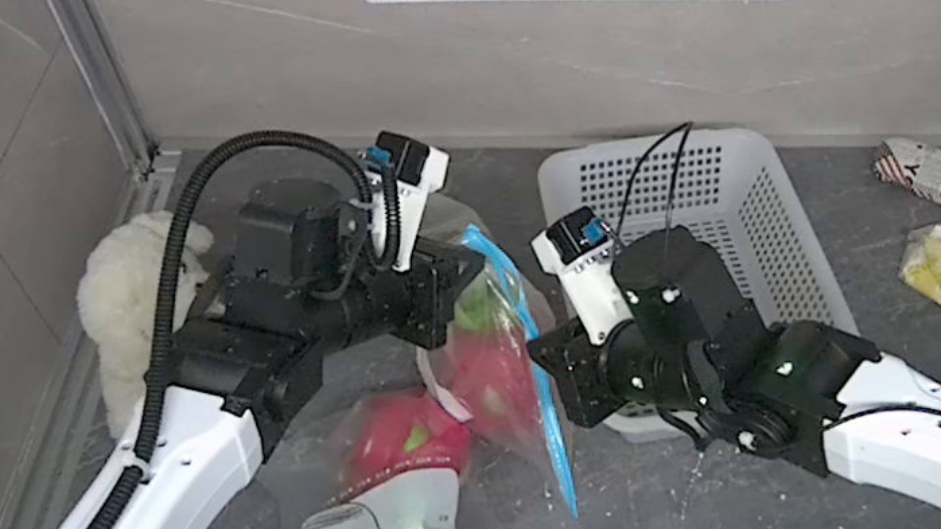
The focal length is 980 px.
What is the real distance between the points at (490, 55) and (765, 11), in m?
0.322
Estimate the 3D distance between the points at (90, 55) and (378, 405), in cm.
56.6
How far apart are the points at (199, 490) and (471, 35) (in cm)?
73.3
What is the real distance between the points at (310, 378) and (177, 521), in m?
0.123
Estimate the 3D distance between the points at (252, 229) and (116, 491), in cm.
16.7
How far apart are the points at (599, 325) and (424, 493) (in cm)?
23.7
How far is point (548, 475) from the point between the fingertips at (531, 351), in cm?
10.3
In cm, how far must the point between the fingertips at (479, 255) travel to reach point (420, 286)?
10.6
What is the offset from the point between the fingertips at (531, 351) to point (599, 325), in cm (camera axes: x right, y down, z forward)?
5.1, -3.2, -9.8
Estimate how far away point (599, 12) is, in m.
1.125
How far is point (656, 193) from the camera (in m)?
1.122
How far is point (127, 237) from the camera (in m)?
0.869
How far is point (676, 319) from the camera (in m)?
0.609
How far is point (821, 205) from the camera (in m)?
1.169
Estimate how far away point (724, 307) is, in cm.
60.7
